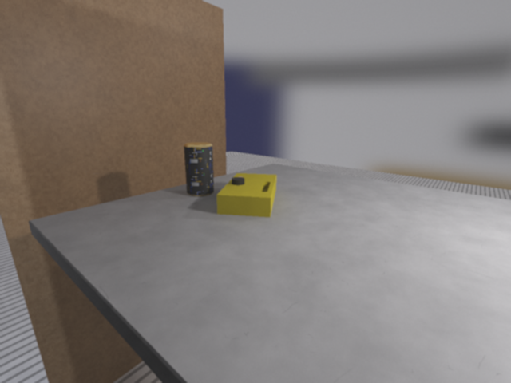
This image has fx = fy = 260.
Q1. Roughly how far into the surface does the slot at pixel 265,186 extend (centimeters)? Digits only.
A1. 1.8

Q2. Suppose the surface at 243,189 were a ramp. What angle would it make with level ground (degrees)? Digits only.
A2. 0

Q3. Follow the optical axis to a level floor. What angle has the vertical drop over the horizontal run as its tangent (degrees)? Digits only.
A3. 17

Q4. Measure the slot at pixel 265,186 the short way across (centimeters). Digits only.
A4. 1.5

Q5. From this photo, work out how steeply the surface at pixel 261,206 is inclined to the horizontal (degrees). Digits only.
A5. 90

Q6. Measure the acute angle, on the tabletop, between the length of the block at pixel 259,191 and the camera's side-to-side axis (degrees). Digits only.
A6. 82

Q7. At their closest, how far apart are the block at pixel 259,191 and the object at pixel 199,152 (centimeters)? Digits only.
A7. 4.5

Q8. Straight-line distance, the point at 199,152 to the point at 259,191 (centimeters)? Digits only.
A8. 17.1

